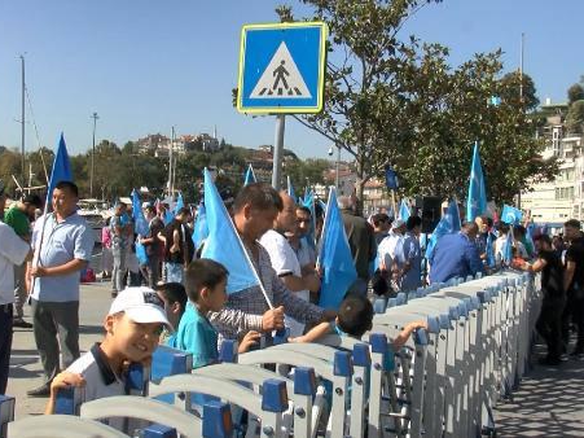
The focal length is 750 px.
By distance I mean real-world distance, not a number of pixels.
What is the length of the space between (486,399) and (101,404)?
4.77 metres

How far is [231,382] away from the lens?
2.28 m

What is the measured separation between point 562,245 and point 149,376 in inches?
706

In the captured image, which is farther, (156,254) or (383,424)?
(156,254)

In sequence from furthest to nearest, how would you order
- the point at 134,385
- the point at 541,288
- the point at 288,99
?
1. the point at 541,288
2. the point at 288,99
3. the point at 134,385

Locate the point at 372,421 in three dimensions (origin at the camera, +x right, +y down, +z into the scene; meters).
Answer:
(0.35, 0.87, 3.25)

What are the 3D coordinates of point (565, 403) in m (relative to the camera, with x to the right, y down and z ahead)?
(2.82, 1.90, 7.83)

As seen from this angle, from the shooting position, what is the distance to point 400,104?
1441 cm

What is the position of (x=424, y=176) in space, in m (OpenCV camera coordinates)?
(3.64, -1.16, 20.78)

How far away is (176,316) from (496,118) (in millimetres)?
16024

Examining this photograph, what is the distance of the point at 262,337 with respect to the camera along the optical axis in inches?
136

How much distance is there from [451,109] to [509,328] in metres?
9.42

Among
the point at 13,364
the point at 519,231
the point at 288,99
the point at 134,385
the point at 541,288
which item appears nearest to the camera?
the point at 134,385

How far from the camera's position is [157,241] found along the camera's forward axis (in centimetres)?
1427

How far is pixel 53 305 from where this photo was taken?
606cm

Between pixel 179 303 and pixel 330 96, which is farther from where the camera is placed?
pixel 330 96

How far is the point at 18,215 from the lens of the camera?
8753 mm

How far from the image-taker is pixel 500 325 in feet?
23.4

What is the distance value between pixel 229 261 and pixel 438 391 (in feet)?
4.75

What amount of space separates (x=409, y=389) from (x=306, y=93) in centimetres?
233

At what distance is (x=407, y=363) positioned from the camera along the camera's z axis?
4.18 metres

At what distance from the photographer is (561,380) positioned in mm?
9045
